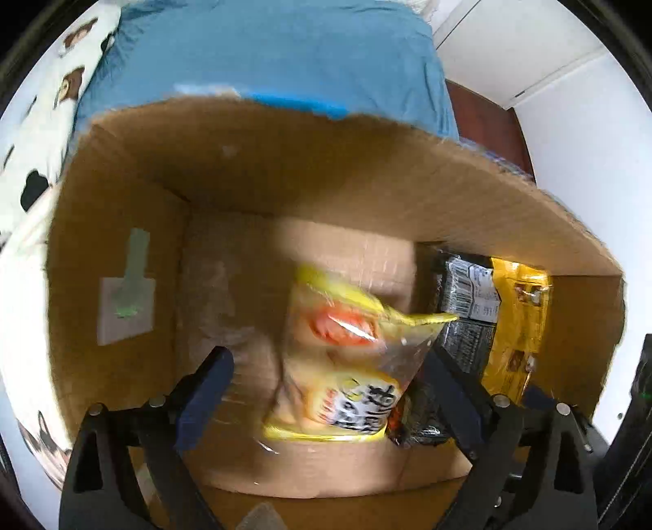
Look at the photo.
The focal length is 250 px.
Input: I need to know which of the surface at (x=191, y=388) and the deep yellow packet at (x=518, y=326) is farther from the camera.
Output: The deep yellow packet at (x=518, y=326)
Input: Does the surface at (x=158, y=264) appear closer to the camera than the surface at (x=190, y=238) in this picture?
Output: Yes
Input: What's the depth to the dark barcoded packet at (x=468, y=309)?
Output: 13.7 centimeters
Input: Camera distance of the surface at (x=144, y=363)?
Output: 10.0 centimeters
